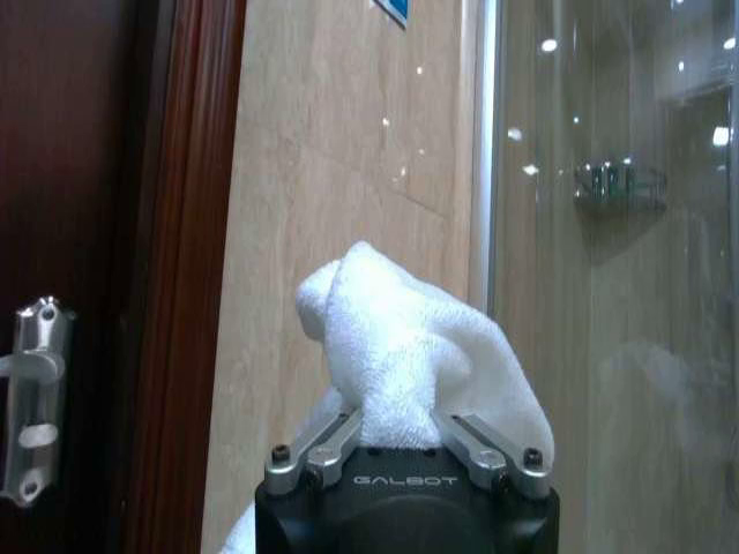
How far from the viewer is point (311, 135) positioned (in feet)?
1.543

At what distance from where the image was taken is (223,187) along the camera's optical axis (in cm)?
36.7

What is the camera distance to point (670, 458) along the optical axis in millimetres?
514

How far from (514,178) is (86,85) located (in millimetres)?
654

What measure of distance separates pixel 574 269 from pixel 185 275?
581 mm

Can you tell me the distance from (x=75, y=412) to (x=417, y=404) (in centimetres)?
38.8

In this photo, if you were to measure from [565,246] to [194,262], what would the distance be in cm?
57.5

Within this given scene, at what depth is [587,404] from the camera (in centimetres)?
59.3

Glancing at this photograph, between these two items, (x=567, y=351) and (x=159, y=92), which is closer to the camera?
(x=159, y=92)

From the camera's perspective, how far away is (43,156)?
0.357 metres

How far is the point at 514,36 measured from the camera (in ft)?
2.477

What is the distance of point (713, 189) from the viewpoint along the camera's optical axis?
0.512 meters

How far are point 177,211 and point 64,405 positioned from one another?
7.30 inches

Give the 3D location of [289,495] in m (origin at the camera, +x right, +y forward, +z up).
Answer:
(-0.027, 0.117, -0.050)

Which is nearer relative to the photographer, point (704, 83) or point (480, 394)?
point (480, 394)

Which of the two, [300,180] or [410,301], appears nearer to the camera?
[410,301]

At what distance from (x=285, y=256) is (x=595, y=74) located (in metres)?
0.573

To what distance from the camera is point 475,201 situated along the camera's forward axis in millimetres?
733

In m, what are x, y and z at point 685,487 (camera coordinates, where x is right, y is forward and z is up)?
(0.410, 0.500, -0.206)

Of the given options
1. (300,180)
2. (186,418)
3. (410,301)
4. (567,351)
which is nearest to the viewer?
(410,301)

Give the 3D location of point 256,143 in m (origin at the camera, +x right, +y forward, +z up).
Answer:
(-0.133, 0.418, 0.115)

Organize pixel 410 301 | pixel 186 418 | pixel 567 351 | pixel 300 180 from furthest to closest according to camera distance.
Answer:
1. pixel 567 351
2. pixel 300 180
3. pixel 186 418
4. pixel 410 301

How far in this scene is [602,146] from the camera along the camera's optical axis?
0.619 m
